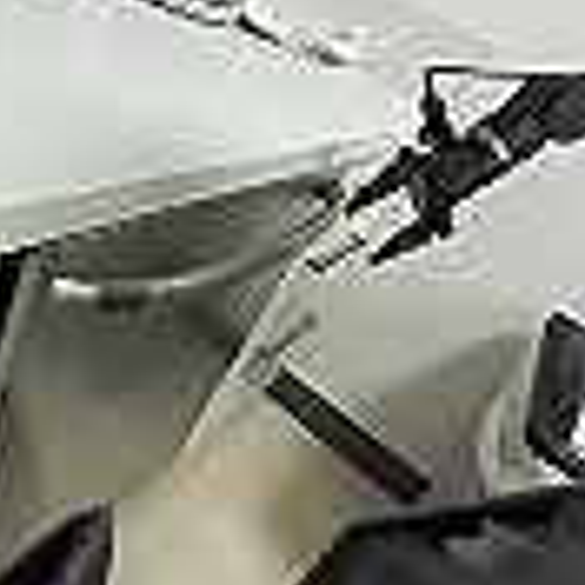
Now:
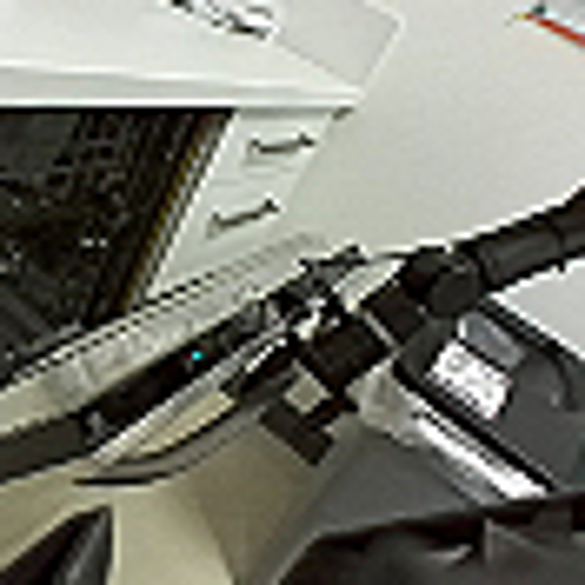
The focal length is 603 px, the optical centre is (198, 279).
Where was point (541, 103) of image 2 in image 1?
out of view
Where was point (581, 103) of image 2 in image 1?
out of view
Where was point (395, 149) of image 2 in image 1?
hidden
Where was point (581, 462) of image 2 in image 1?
out of view
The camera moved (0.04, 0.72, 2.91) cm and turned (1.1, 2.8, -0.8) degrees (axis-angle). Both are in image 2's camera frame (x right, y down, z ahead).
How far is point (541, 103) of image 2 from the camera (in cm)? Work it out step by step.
Match in image 1: out of view, so can't triangulate
Estimated depth ~ 117.4 cm
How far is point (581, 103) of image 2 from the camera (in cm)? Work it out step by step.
Match in image 1: out of view, so can't triangulate
Estimated depth ~ 114.3 cm
